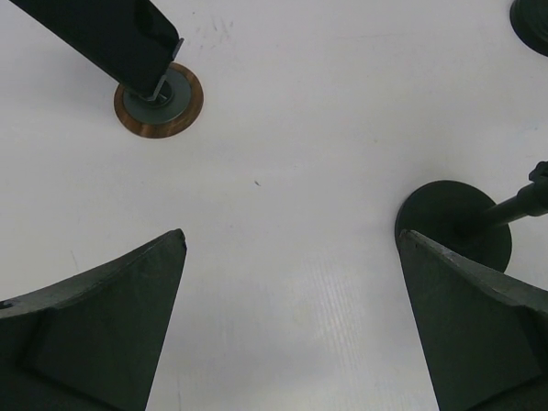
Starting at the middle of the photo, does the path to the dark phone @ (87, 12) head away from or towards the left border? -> towards
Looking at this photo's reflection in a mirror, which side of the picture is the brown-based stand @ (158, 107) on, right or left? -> right
